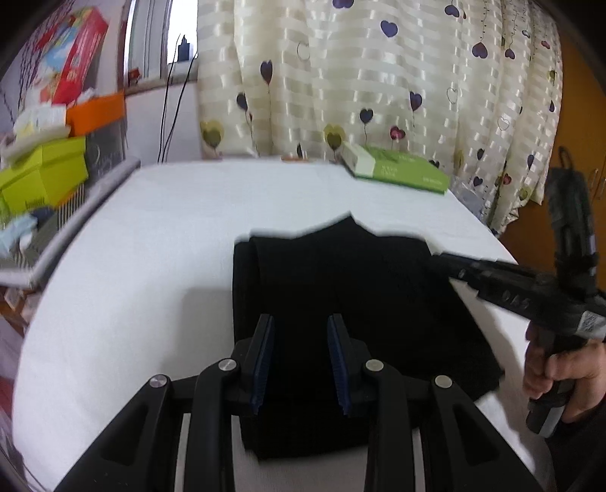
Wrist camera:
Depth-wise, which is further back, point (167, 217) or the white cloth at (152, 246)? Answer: point (167, 217)
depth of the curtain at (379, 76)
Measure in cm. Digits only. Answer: 41.7
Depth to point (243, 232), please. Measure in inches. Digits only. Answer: 10.6
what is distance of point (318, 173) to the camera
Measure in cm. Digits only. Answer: 43.1
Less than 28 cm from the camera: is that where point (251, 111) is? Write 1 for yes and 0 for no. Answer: 0
